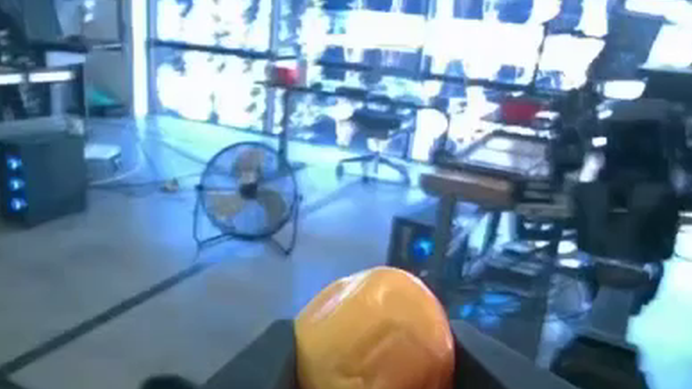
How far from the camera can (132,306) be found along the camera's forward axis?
95.50 inches

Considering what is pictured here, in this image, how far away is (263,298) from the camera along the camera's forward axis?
8.585 feet

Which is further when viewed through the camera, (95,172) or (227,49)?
(227,49)

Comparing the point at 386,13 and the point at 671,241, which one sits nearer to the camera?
the point at 671,241

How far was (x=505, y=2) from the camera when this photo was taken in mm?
4184

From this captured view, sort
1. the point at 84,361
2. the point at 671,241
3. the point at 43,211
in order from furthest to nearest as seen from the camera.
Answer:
the point at 43,211
the point at 84,361
the point at 671,241

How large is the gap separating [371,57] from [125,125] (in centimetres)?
223.0

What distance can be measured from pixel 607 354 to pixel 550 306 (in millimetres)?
2113

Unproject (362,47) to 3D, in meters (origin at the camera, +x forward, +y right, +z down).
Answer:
(4.623, 0.124, -1.135)

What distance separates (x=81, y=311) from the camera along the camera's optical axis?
2.324m

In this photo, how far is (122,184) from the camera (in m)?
3.931

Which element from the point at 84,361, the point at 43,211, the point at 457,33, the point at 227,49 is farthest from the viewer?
the point at 227,49

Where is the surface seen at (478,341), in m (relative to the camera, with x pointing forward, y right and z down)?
(0.093, 0.022, 0.024)

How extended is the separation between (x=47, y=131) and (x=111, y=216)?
1.939 feet

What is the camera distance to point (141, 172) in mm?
3953

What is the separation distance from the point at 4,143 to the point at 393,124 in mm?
2536

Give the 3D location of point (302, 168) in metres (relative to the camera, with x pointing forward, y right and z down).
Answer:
(4.756, -0.363, -0.204)

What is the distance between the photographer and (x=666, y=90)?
504mm

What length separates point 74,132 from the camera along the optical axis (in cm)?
333.4

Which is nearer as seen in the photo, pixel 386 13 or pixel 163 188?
pixel 163 188

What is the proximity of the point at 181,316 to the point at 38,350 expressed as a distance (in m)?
0.564

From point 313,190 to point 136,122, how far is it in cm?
194.0

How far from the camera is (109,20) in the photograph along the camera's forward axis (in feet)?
13.170
